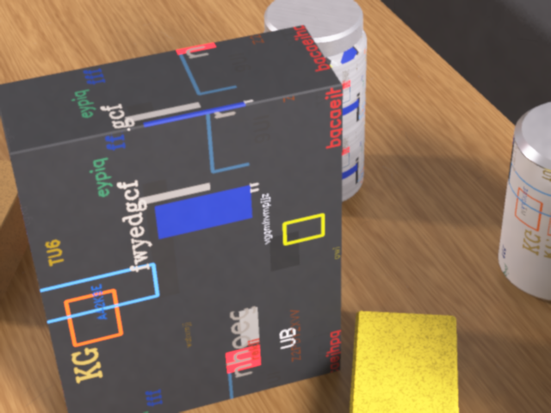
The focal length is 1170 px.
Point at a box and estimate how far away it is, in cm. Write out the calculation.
Position in the image: (184, 220)
Edge pixels: (33, 259), (341, 199)
Size in pixels = sqrt((341 - 33)^2 + (259 - 199)^2) = 314 px
Actual size ≈ 16.2 cm
Depth = focal length * actual size / size in pixels = 1170 * 16.2 / 314 = 60.4 cm
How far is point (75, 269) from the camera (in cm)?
59.1
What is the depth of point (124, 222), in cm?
58.1
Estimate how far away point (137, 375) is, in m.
0.653
